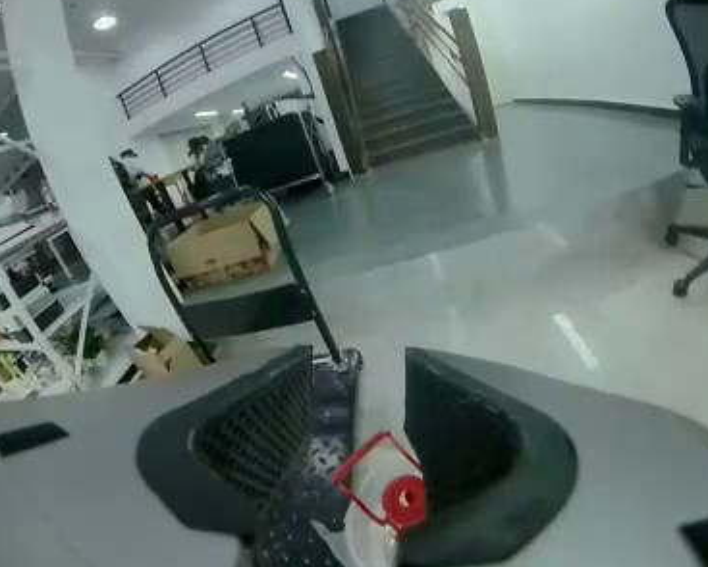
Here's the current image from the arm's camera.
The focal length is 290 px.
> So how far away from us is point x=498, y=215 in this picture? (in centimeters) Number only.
128.4
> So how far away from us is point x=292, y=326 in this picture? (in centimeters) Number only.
157.9
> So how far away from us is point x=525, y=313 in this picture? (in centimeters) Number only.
110.7
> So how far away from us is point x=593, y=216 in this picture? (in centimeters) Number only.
102.4
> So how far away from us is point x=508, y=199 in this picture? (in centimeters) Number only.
137.7
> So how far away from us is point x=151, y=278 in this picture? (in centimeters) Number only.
142.7
